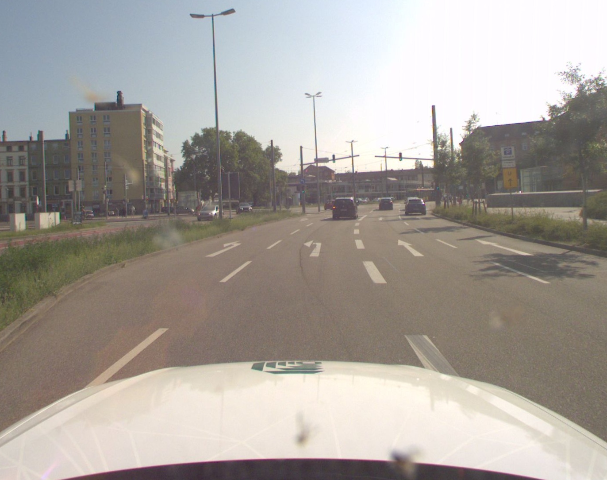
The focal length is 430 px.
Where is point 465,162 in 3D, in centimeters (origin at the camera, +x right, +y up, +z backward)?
(951, 460, -2566)

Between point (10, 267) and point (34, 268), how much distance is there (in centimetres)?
40

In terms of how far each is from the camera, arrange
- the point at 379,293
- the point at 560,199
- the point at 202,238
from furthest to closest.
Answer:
the point at 560,199, the point at 202,238, the point at 379,293

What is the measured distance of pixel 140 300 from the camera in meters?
6.86

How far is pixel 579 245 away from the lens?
13.1m

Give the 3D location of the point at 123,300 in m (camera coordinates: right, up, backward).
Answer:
(-2.89, -0.95, -6.80)

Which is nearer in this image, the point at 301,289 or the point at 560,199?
the point at 301,289

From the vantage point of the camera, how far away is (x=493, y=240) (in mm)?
15822

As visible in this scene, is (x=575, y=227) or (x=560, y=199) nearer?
(x=575, y=227)

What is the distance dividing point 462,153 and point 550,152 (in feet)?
37.7

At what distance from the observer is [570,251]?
12.4 metres

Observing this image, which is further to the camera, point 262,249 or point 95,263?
point 262,249

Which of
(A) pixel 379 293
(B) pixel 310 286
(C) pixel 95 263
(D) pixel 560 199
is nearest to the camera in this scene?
(A) pixel 379 293

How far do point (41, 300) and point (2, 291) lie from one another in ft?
2.83

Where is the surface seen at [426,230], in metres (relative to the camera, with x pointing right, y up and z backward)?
(5.92, 0.54, -21.34)

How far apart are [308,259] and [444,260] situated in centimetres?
344

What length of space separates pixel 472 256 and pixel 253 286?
658cm

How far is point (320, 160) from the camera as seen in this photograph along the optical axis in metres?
45.0

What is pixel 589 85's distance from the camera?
13516mm

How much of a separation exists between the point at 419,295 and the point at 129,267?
22.2 feet

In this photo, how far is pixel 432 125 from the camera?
117ft

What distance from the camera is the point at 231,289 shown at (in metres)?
7.55

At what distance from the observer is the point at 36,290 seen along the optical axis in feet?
21.4
